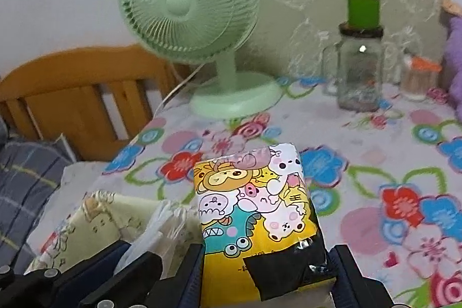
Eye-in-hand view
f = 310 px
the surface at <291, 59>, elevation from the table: 4 centimeters.
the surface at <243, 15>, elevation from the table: 18 centimeters.
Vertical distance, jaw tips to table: 14 centimeters.
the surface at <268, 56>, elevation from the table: 5 centimeters.
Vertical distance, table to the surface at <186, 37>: 16 centimeters.
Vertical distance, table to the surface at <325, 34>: 9 centimeters.
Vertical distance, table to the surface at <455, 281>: 0 centimeters.
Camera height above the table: 25 centimeters.
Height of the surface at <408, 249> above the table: 0 centimeters.
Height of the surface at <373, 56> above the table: 10 centimeters.
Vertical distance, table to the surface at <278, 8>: 15 centimeters.
